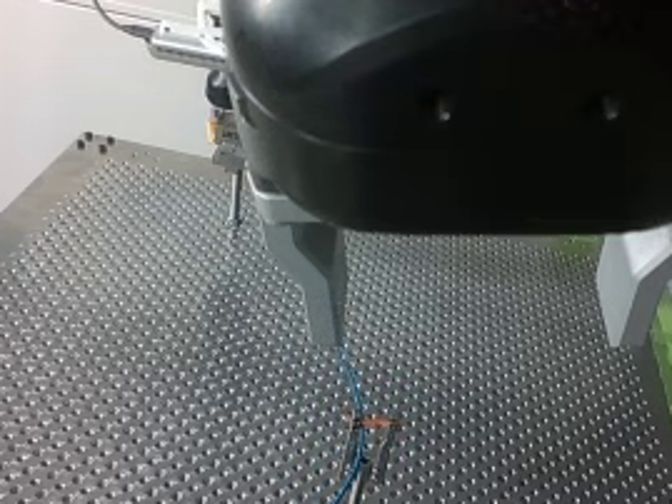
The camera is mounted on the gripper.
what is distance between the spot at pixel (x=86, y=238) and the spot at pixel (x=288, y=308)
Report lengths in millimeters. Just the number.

254

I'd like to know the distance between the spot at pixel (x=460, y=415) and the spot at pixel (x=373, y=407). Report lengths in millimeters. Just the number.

90

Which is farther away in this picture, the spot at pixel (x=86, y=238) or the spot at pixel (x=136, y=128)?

spot at pixel (x=136, y=128)

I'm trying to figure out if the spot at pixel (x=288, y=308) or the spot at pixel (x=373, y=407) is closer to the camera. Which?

spot at pixel (x=373, y=407)

